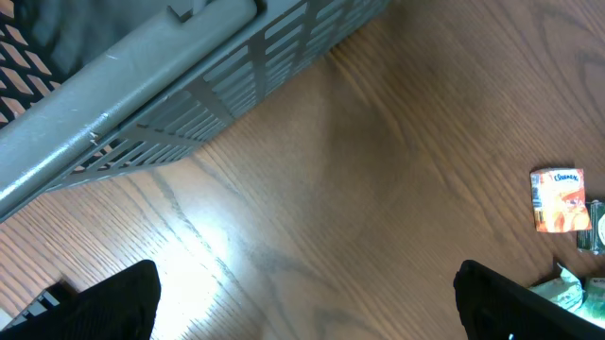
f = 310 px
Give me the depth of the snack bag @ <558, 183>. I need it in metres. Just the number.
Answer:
0.355
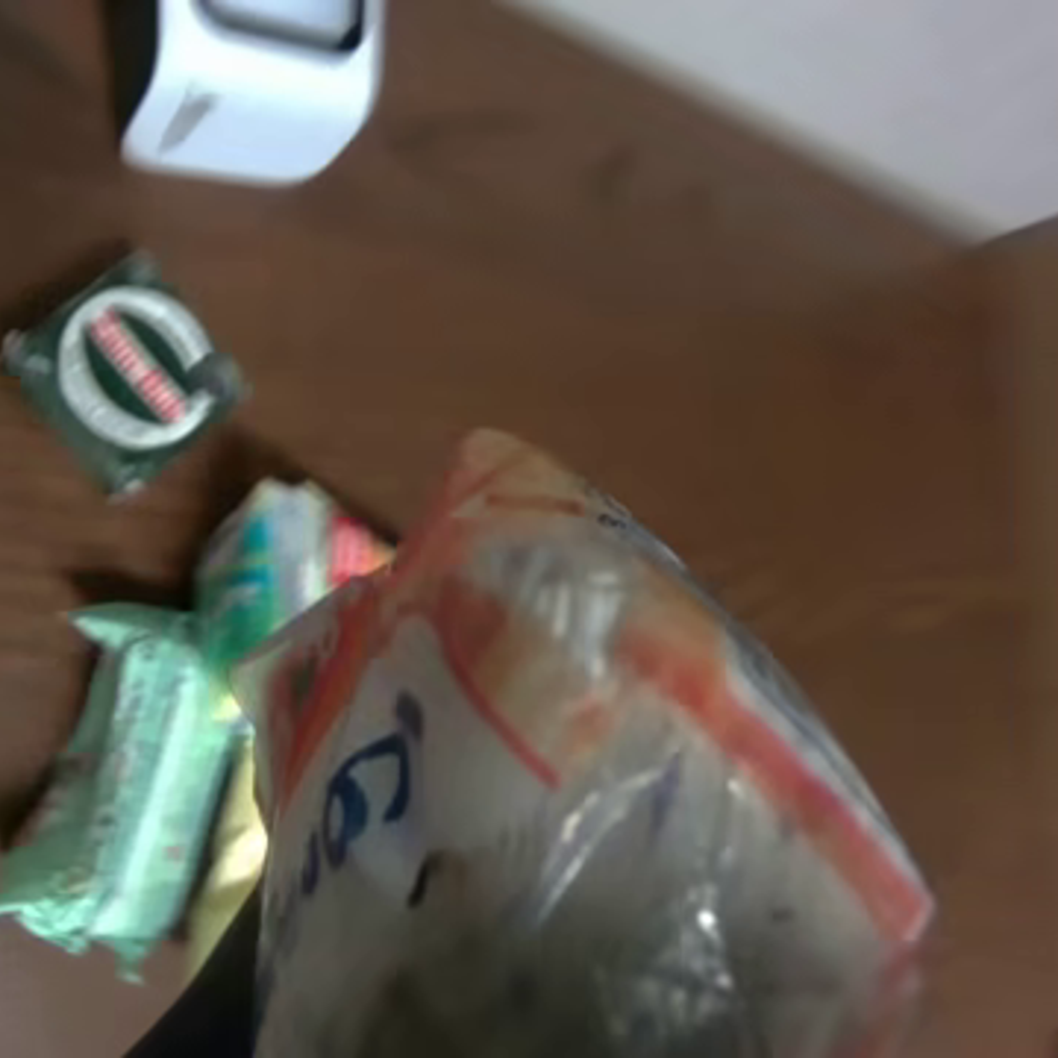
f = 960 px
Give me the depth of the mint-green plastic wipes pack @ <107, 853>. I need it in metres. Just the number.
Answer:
0.288
